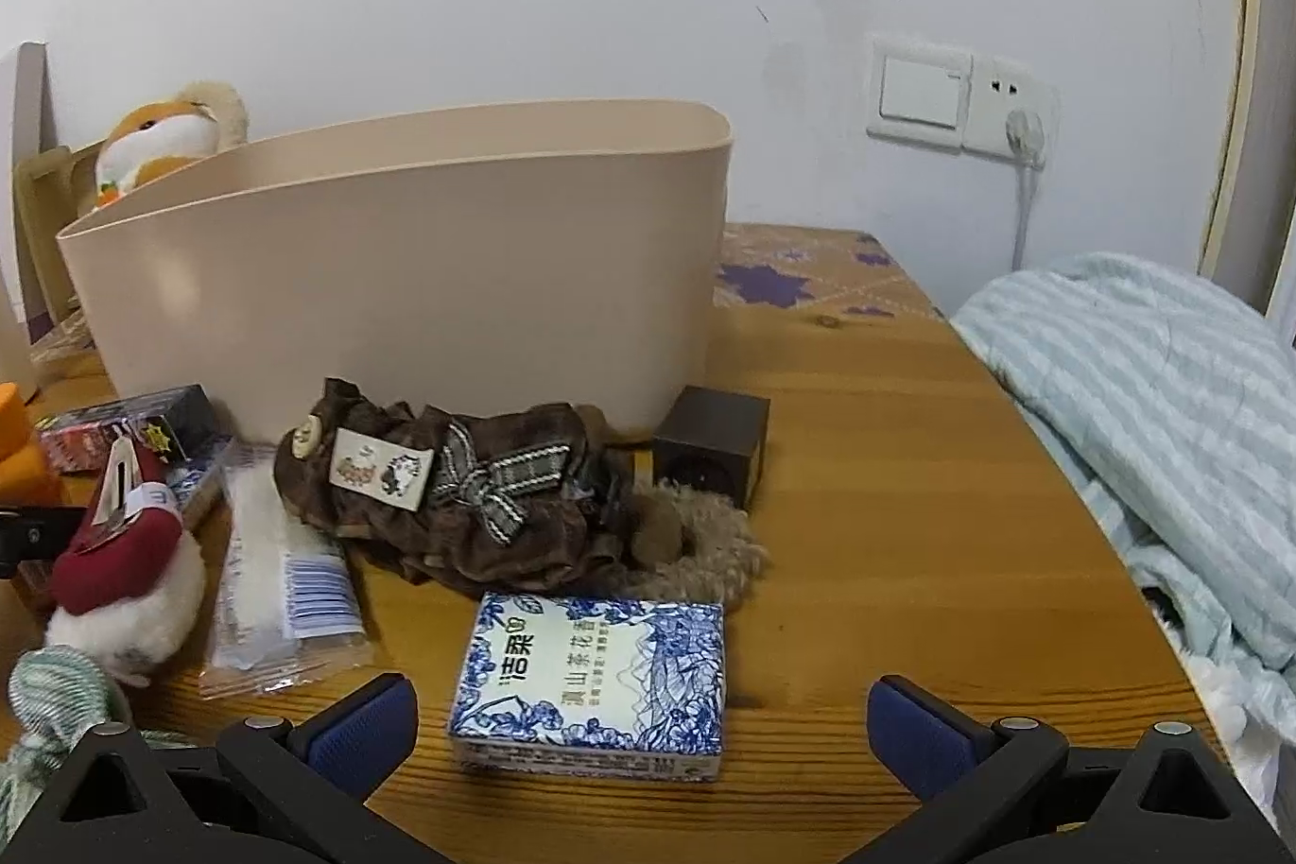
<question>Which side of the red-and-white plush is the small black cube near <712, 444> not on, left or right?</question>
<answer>left</answer>
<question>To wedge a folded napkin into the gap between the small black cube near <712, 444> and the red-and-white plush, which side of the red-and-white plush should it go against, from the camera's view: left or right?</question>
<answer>right</answer>
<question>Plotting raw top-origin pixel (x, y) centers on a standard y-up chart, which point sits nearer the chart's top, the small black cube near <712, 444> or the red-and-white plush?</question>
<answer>the red-and-white plush</answer>
